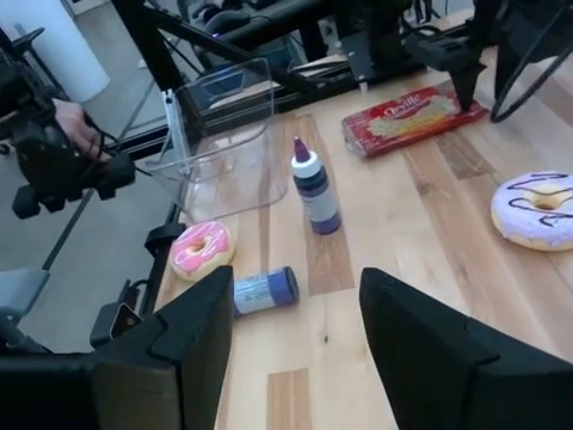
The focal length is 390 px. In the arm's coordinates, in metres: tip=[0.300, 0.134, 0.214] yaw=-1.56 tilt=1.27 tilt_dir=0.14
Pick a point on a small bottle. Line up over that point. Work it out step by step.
Small bottle: pixel (310, 174)
Where the gripper would land: below the image
Offset right in the image: about -0.012 m
Offset up in the image: about 0.257 m
Image right, in the arm's axes = (cos(yaw), sin(yaw)) = (cos(-1.56), sin(-1.56)) = (0.011, -1.000)
Image up, in the arm's axes = (-sin(yaw), cos(yaw)) = (1.000, 0.011)
Move = offset right * image right + offset up * image up = -0.012 * (0.011, -1.000) + 0.257 * (1.000, 0.011) = (0.257, 0.015) m
New position = tip + move = (0.300, 0.134) + (0.257, 0.015) = (0.557, 0.149) m
Length of the move = sqrt(0.257^2 + 0.015^2) = 0.257 m
Lined up before the move (within 0.02 m)? 0.257 >= 0.02, so no
